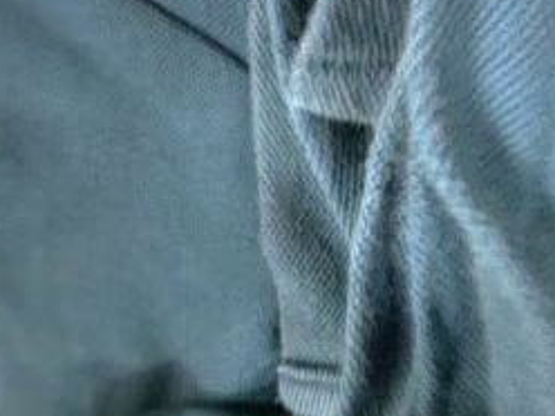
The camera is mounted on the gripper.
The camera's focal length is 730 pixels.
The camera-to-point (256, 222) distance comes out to 14 cm.
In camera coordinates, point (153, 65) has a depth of 14 cm.
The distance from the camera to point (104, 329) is 16 cm.
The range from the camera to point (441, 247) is 10 cm.
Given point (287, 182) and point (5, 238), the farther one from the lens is point (5, 238).
